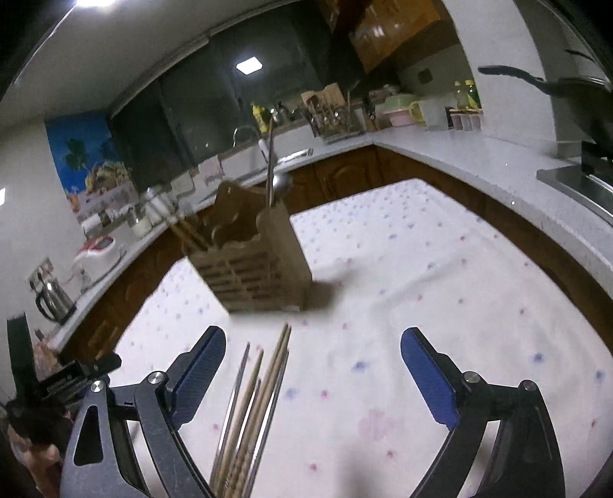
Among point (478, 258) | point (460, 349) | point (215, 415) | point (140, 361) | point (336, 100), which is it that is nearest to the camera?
point (460, 349)

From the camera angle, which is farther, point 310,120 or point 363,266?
point 310,120

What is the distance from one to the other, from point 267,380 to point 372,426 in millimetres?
123

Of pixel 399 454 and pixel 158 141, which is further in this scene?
pixel 158 141

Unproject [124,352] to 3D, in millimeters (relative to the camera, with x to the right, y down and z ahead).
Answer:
(-401, 191, 360)

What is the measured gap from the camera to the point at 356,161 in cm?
119.2

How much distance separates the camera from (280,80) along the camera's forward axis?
58.42 inches

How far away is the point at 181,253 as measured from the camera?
150.0 cm

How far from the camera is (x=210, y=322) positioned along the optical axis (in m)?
0.358

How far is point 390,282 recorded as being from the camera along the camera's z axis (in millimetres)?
289

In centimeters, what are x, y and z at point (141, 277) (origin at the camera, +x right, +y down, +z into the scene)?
(-97.1, 8.0, 109.6)

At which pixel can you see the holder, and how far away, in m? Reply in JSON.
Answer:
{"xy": [253, 264], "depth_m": 0.281}

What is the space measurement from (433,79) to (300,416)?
1.684m

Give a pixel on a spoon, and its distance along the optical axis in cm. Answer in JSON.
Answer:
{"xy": [282, 184], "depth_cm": 28.8}

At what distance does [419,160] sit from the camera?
1.969 ft

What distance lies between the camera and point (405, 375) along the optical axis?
182 millimetres

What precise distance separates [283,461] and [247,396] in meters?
0.086

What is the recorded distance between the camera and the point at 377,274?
1.020 feet

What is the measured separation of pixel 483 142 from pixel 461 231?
0.499 metres
